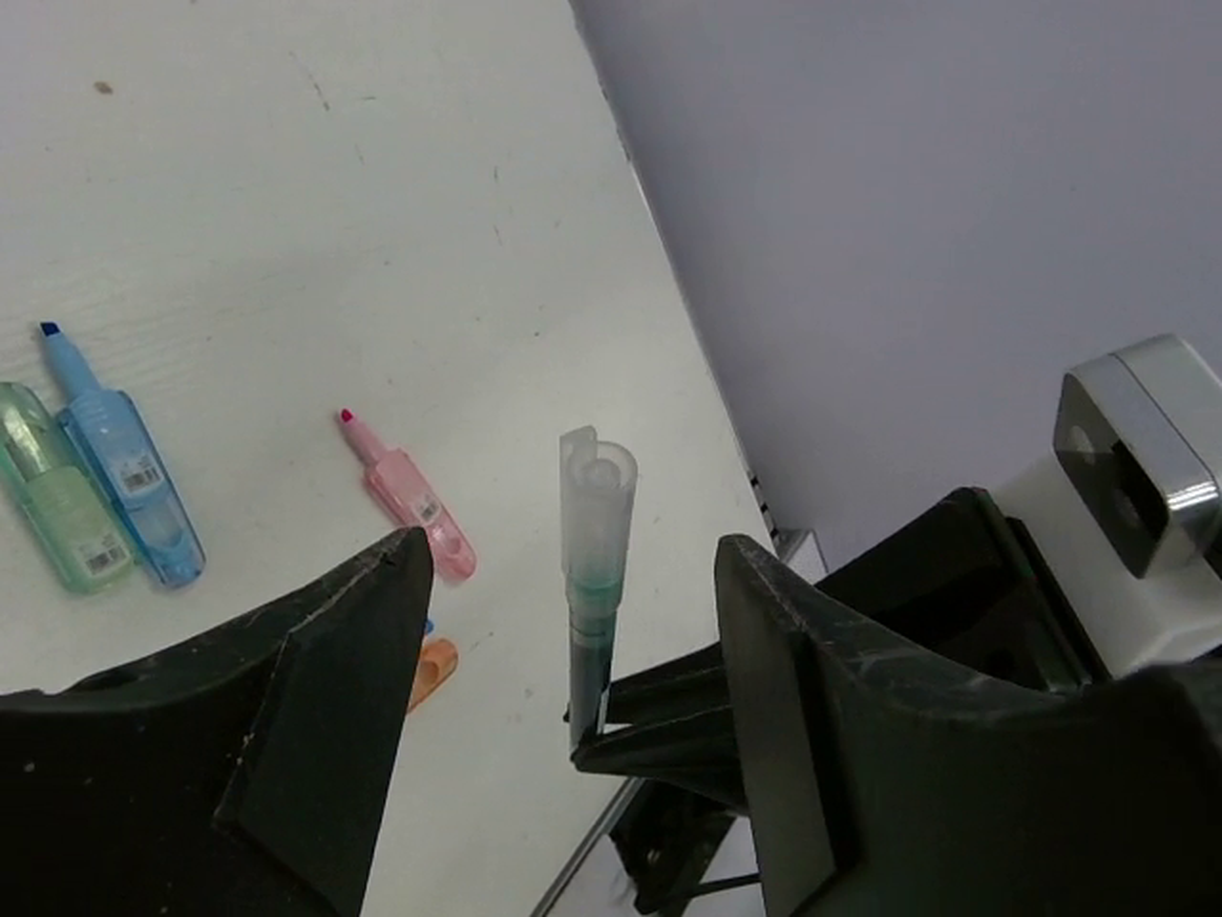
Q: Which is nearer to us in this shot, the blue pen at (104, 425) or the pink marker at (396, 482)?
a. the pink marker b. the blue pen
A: b
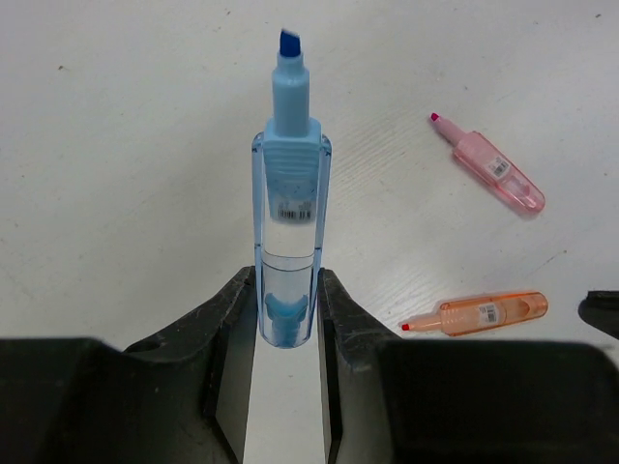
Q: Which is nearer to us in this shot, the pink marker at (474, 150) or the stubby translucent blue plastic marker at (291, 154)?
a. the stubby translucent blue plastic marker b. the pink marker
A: a
